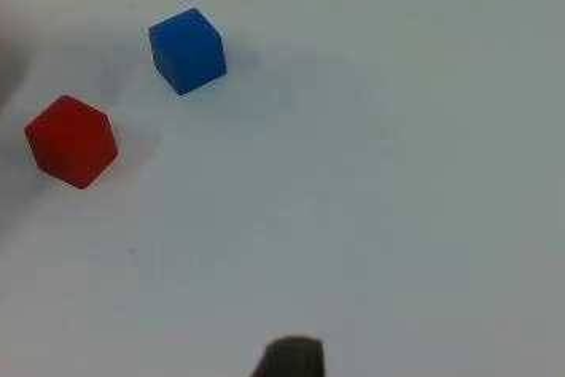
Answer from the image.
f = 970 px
Operator: Does the left side of the frame lie nearer to the small red cube @ (72, 142) than the right side does?
Robot: yes
Operator: Sorting detections by x ascending, would the small red cube @ (72, 142) come before or after an object sitting exactly at the image centre?
Robot: before
